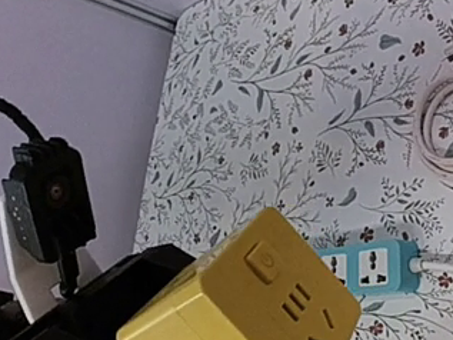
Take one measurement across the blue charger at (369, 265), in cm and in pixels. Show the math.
Actual span: about 4.8 cm
Endpoints: (369, 243), (369, 295)
Span in the image = 295 - 243 = 52 px
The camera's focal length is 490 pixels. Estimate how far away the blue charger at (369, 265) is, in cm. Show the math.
Distance from the camera = focal length * actual span / span in the image = 490 * 4.8 / 52 = 45.2 cm
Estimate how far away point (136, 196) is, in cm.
98.1
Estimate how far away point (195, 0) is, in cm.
96.4
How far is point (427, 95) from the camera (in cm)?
45.1
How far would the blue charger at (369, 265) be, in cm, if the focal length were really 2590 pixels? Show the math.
Distance from the camera = focal length * actual span / span in the image = 2590 * 4.8 / 52 = 239.1 cm
